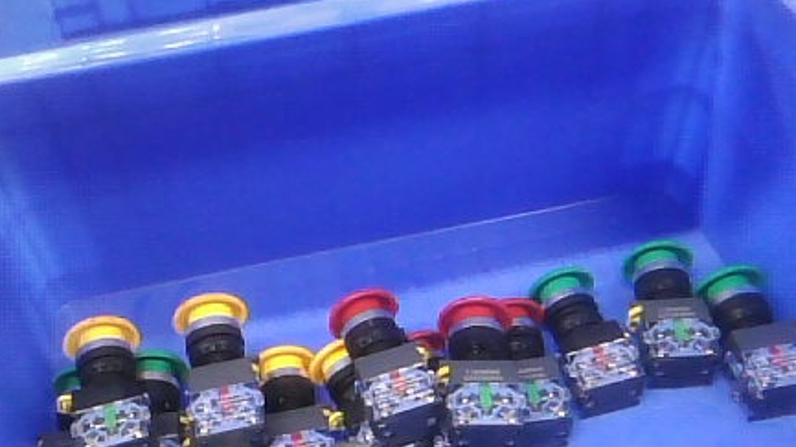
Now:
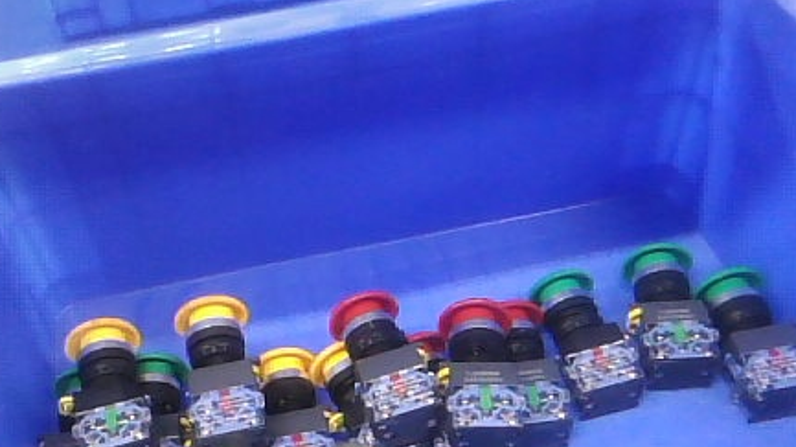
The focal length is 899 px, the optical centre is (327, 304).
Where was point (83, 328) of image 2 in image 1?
[82, 326]
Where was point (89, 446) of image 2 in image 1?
[87, 444]
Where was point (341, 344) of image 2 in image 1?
[340, 342]
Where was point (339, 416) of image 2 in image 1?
[338, 415]
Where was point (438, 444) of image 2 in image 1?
[438, 442]
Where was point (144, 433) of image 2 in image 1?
[143, 431]
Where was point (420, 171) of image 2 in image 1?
[419, 169]
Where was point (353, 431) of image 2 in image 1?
[353, 429]
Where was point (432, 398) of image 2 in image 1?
[432, 396]
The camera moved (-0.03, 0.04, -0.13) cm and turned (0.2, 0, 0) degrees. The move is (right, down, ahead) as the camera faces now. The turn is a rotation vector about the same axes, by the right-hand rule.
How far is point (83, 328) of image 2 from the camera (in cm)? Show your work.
Same point in image 1: (82, 326)
Lens distortion: small
Corrected for the turn = (82, 326) rotated by (-0.2, 0, 0) degrees = (82, 329)
Shift in x = 82 − 83 = -1 px, too small to triangulate
Depth by eye ≈ 46.1 cm
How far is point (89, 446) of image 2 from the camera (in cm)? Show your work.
Same point in image 1: (87, 444)
Lens distortion: small
Corrected for the turn = (87, 444) rotated by (-0.2, 0, 0) degrees = (87, 447)
Shift in x = 87 − 89 = -2 px, too small to triangulate
Depth by eye ≈ 42.2 cm
